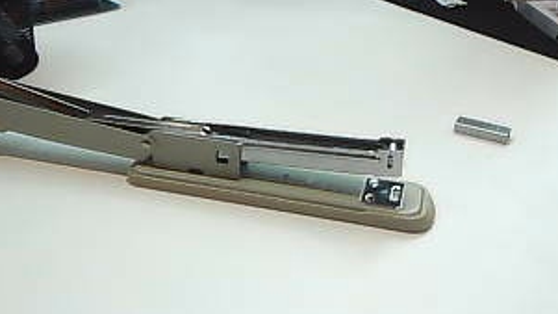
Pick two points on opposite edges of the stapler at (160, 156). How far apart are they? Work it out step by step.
True size ≈ 3.9 cm
Opposite edges: (155, 189), (168, 117)
Size in the image = sqrt((168 - 155)^2 + (189 - 117)^2) = 73 px
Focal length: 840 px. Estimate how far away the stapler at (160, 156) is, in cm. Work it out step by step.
Distance from the camera = focal length * true size / size in the image = 840 * 3.9 / 73 = 44.9 cm
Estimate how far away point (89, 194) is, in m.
0.432
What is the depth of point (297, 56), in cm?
61.5
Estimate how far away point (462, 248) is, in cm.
41.6
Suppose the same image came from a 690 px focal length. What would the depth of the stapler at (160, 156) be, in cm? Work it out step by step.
Distance from the camera = focal length * true size / size in the image = 690 * 3.9 / 73 = 36.9 cm
